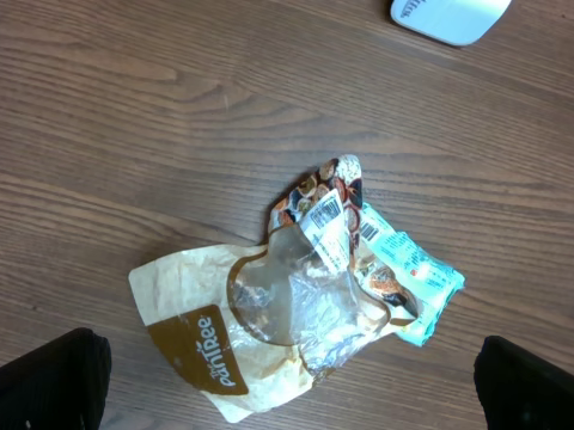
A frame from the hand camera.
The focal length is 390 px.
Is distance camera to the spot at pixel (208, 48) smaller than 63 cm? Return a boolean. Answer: true
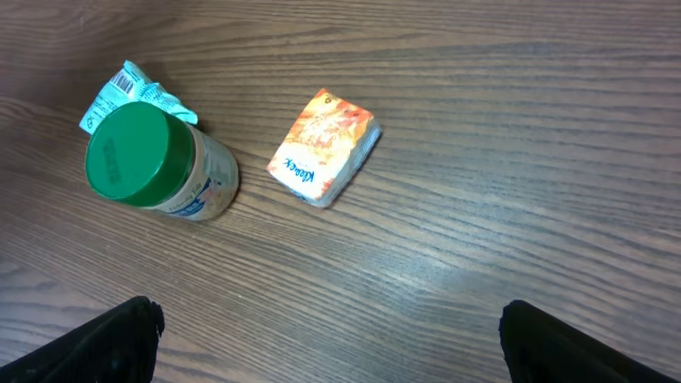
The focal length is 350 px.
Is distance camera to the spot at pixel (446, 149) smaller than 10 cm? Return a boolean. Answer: false
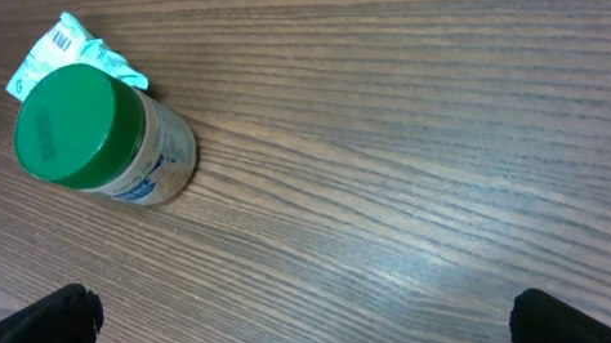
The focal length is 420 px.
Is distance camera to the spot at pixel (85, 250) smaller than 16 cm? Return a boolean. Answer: false
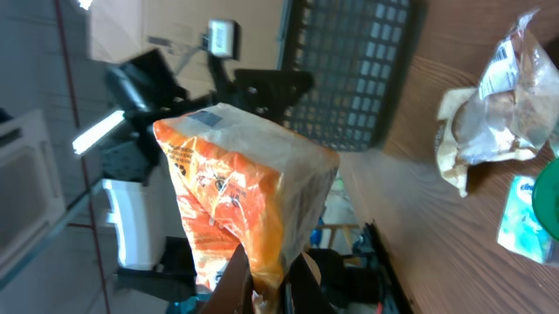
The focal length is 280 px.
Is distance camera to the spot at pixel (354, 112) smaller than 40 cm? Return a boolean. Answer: false
